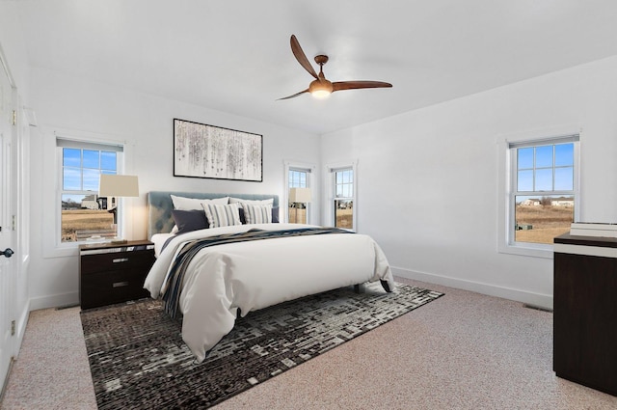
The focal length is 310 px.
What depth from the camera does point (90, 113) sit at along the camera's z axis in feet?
11.9

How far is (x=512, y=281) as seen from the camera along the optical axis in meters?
3.67

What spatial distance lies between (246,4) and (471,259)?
383 cm

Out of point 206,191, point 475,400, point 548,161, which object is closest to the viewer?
point 475,400

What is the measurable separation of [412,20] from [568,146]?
7.98ft

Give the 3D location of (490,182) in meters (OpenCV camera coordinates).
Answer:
(2.29, -0.28, 3.87)

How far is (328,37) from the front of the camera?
105 inches

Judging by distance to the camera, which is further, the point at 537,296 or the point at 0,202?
the point at 537,296

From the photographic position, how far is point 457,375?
6.56ft

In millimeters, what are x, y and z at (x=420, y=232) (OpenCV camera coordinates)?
(1682, 404, 4598)

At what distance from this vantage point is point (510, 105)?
369 centimetres

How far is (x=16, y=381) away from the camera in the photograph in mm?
1912

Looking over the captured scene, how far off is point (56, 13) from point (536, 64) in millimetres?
4395

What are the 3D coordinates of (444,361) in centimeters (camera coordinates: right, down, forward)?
(97, 111, 218)

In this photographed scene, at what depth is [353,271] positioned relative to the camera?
11.0ft

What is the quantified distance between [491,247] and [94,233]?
4939mm

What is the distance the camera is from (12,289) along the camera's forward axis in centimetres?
210

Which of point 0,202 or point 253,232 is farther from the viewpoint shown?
point 253,232

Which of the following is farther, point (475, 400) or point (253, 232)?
point (253, 232)

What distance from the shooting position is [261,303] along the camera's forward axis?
256 cm

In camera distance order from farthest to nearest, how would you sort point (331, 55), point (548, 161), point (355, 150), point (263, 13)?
point (355, 150) → point (548, 161) → point (331, 55) → point (263, 13)

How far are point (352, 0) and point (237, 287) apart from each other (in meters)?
2.32

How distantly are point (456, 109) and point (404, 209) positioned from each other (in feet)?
5.24
